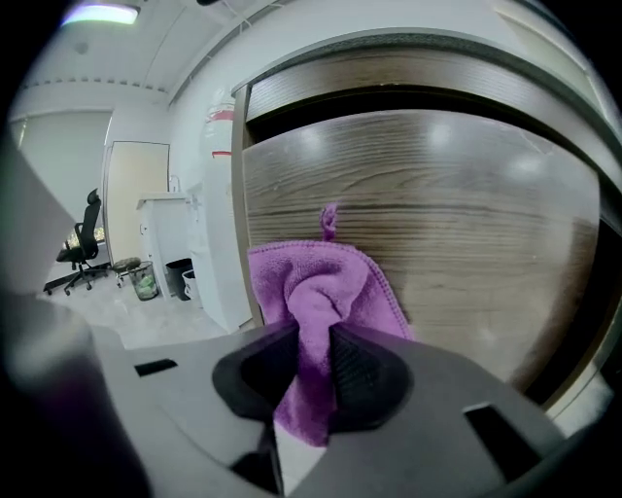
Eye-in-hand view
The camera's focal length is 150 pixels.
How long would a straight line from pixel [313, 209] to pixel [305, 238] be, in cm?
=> I'd say 2 centimetres.
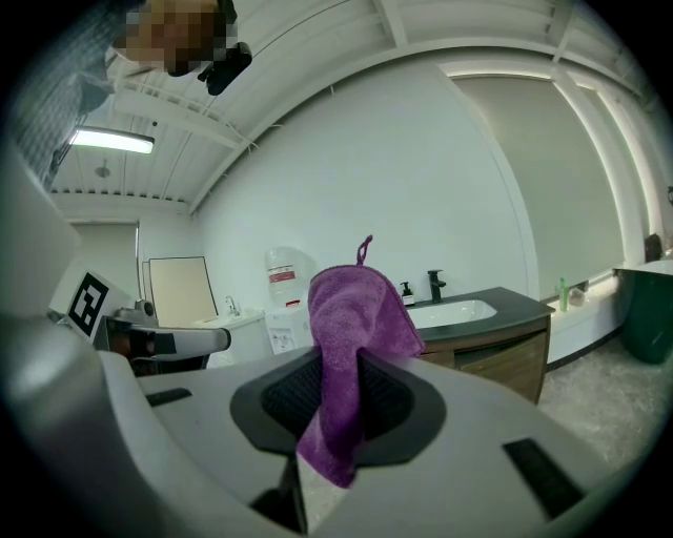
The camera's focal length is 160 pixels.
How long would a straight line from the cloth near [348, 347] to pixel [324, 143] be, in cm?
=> I'd say 158 centimetres.
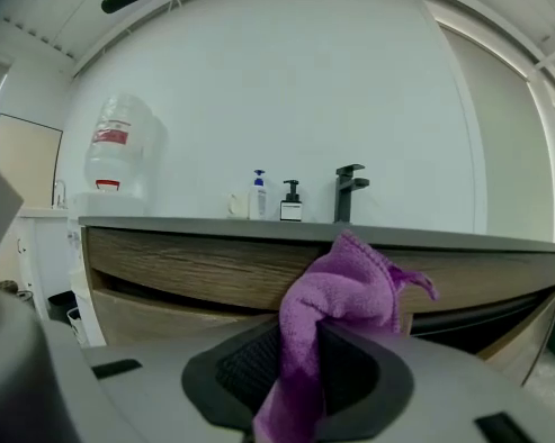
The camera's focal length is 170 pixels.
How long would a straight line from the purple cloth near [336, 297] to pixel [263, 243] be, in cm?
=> I'd say 6 centimetres.
